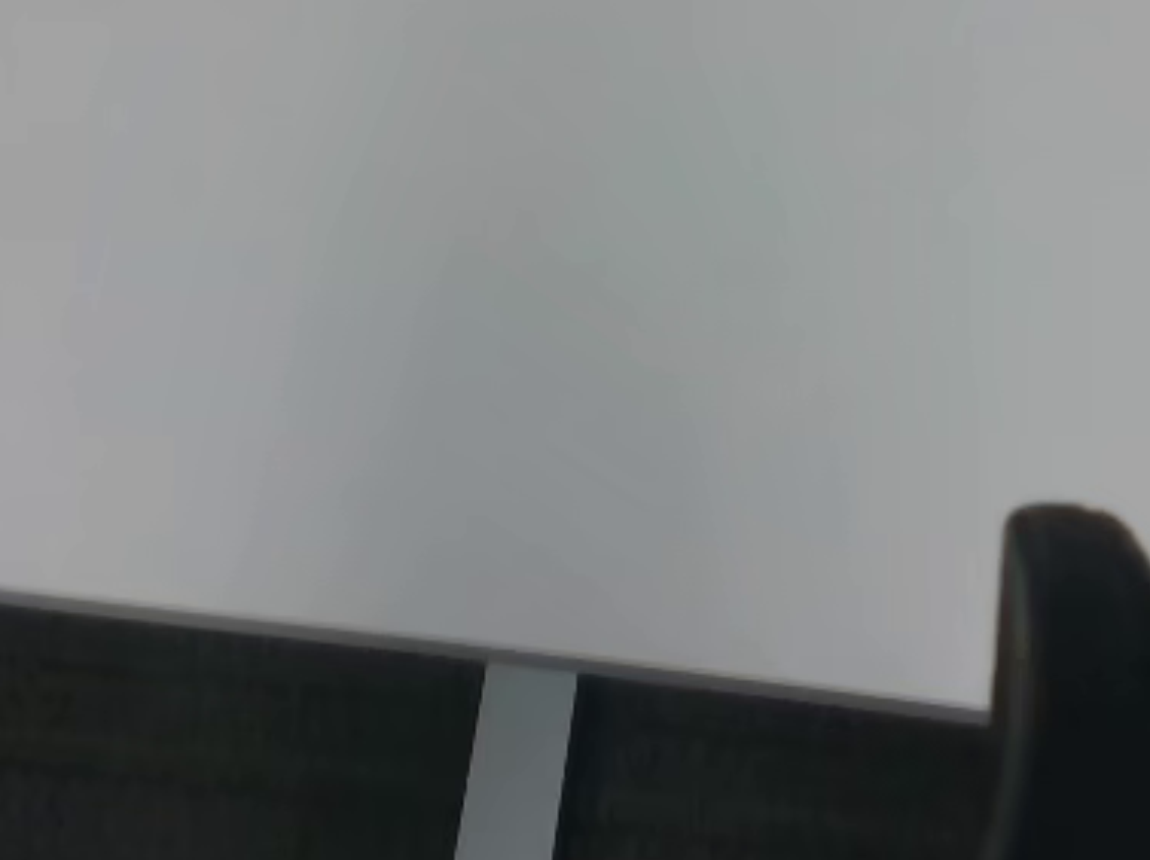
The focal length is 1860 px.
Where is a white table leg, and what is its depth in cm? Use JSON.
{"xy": [501, 803], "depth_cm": 135.1}
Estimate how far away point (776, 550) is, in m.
0.484
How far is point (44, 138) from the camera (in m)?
0.542
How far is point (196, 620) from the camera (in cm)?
48.1
